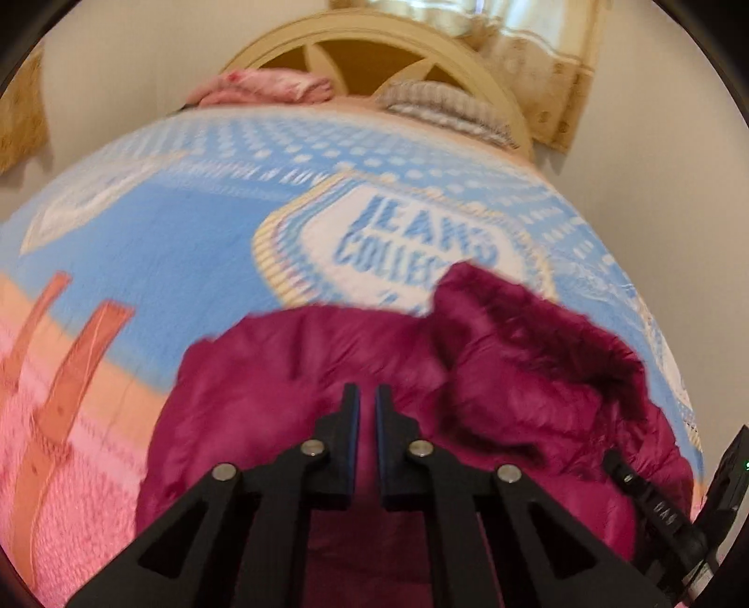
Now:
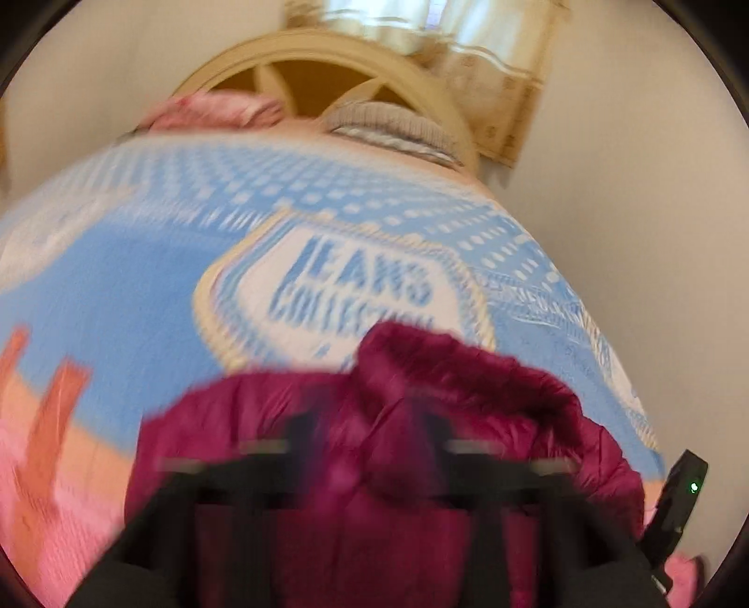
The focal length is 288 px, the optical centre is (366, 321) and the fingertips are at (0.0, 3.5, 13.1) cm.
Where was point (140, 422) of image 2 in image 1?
[184, 351]
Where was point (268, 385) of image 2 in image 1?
[336, 319]
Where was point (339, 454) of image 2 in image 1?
[413, 397]
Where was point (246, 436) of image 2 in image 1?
[310, 368]
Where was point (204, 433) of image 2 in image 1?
[260, 362]
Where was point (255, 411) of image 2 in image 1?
[322, 344]
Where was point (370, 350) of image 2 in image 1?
[450, 287]
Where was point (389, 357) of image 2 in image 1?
[469, 296]
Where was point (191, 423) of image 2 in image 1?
[246, 349]
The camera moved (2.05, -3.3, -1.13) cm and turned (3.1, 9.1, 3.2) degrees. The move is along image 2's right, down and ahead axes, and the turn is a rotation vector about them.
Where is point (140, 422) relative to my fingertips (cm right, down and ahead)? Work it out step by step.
Match in image 1: (184, 351)
Lens distortion: too large to triangulate
Estimated depth ≈ 15.1 cm
Right of the camera ≈ -16.4 cm
Down from the camera ≈ 7.4 cm
From the fingertips = (right, down, depth) − fingertips = (-16.4, 7.4, 15.1) − (0.0, 3.5, 13.1) = (-16.4, 3.9, 2.0) cm
Between the fingers? no
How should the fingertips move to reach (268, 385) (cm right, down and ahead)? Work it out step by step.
Match in image 1: (336, 319)
Lens distortion: too large to triangulate
Estimated depth ≈ 17.8 cm
Right of the camera ≈ -6.5 cm
Down from the camera ≈ 4.2 cm
From the fingertips = (right, down, depth) − fingertips = (-6.5, 4.2, 17.8) − (0.0, 3.5, 13.1) = (-6.5, 0.7, 4.7) cm
Between the fingers? no
